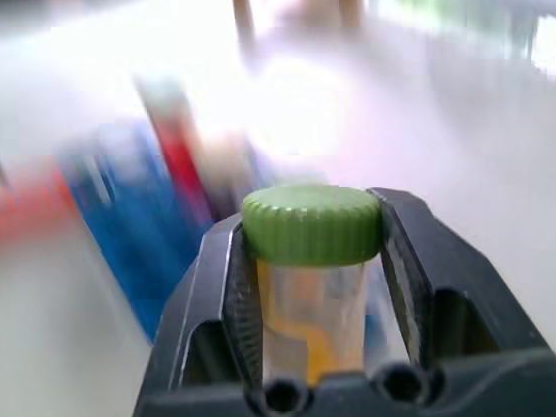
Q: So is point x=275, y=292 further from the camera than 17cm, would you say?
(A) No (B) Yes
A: (A) No
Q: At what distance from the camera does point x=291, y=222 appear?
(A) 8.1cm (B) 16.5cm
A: (A) 8.1cm
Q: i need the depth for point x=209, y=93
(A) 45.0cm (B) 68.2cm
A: (A) 45.0cm
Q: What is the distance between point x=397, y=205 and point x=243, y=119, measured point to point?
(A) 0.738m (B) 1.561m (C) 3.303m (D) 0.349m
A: (D) 0.349m
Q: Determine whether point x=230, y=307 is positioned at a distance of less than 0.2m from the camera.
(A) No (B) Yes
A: (B) Yes
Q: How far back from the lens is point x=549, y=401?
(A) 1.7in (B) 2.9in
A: (A) 1.7in
